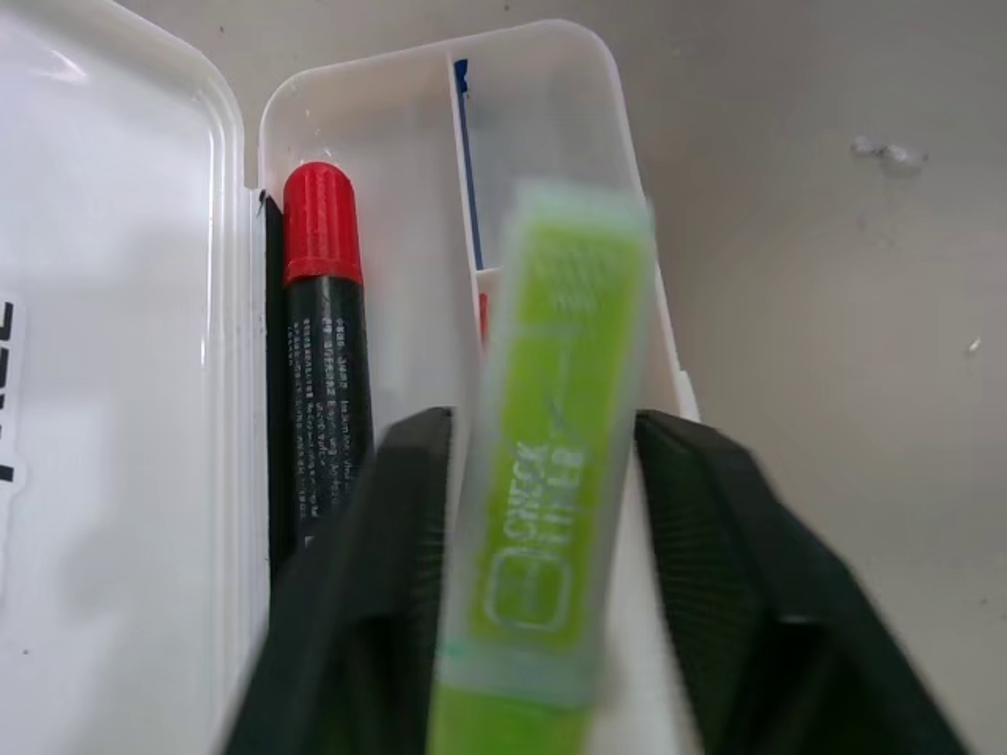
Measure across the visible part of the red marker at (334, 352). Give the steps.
Physical size ≈ 1.6 cm
Edge pixels: (288, 354), (366, 352)
Size in pixels = √((366 − 288)² + (354 − 352)²) = 78 px
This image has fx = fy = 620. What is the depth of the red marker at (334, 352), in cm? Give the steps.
Distance = focal length × physical size / size in pixels = 620 × 1.6 / 78 = 12.7 cm
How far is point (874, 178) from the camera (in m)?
0.14
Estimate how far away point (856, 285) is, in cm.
13.5
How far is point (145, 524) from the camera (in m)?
0.11
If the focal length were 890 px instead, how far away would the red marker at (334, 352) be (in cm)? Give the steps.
Distance = focal length × physical size / size in pixels = 890 × 1.6 / 78 = 18.3 cm
